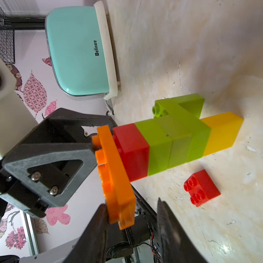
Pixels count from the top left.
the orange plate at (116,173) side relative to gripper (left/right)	Left.
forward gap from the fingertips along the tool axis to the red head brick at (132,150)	2.5 cm.
